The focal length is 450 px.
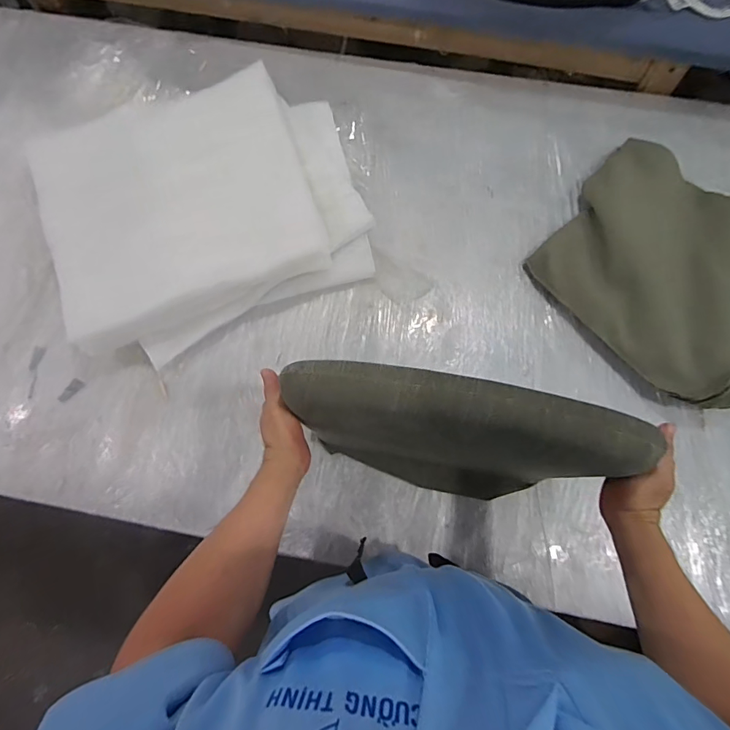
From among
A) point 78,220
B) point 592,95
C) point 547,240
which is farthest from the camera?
point 592,95

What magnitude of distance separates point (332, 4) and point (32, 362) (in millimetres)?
1106

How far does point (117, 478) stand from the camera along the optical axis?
33.08 inches

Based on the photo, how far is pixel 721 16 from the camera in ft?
3.325

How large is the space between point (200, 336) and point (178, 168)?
344 mm

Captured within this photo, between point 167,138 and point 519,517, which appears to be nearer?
point 519,517

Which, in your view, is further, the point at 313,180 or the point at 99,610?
the point at 99,610

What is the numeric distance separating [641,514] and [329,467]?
0.501m

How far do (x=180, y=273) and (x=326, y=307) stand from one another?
0.292m

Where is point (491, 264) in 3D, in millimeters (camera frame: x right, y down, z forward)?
(272, -216, 966)

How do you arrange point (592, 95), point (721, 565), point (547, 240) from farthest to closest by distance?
point (592, 95) > point (547, 240) > point (721, 565)

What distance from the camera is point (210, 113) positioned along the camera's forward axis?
96.3 centimetres

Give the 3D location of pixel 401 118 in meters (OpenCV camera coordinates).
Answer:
(0.087, -0.590, 1.073)

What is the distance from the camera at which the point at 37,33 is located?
1160 mm

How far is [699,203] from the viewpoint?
95.7 centimetres

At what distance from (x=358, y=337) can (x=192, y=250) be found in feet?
1.191

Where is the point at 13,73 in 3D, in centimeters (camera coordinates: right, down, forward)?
(-87.2, -72.3, 111.6)

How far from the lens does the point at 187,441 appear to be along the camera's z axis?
0.856 metres

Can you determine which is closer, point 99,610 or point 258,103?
point 258,103

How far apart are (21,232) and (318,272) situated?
663 millimetres

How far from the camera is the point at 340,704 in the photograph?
0.725 ft

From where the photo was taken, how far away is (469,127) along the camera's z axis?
1056 mm

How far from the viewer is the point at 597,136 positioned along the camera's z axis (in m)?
1.082
